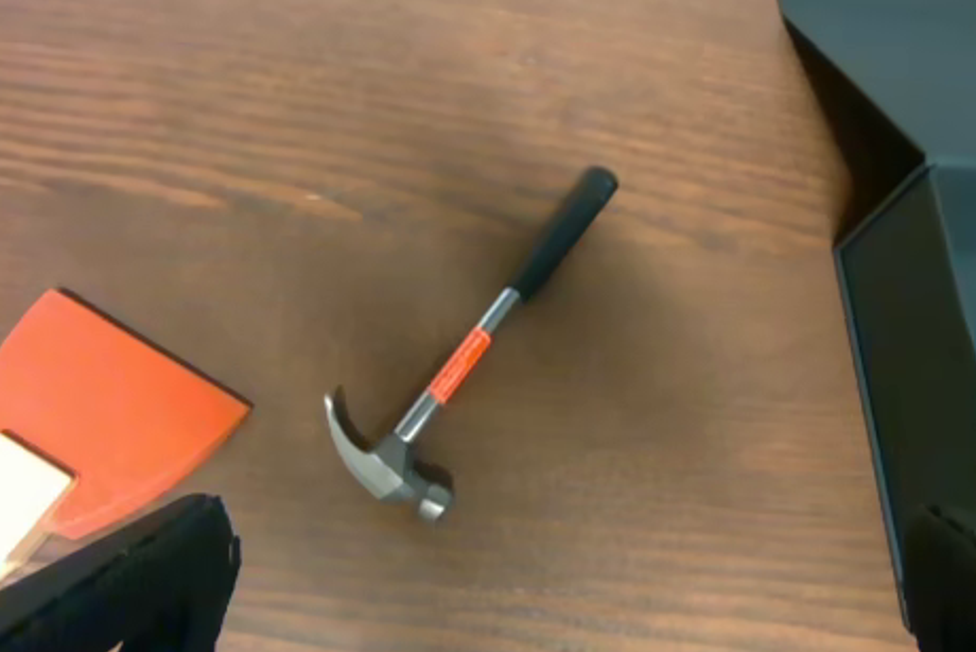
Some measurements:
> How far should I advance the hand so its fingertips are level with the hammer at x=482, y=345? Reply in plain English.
In the gripper's forward direction, the gap from the tips to the hammer at x=482, y=345 measures 18.4 centimeters.
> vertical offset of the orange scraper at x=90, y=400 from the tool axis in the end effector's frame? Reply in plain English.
In the gripper frame, the vertical correction needed to align with the orange scraper at x=90, y=400 is 8.1 centimeters down.
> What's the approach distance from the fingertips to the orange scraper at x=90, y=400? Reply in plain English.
Projected onto the approach axis, the distance from the fingertips to the orange scraper at x=90, y=400 comes to 14.7 centimeters.
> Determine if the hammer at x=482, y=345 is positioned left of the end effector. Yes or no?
yes
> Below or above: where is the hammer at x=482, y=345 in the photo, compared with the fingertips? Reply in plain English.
The hammer at x=482, y=345 appears above the fingertips in the photo.
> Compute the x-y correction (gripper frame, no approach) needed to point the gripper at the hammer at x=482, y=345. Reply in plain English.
The alignment correction needed for the hammer at x=482, y=345 in the end effector's frame is 3.8 centimeters left and 7.7 centimeters down.
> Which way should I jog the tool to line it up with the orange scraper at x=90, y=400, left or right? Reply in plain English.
To center on the orange scraper at x=90, y=400, the arm must translate left.
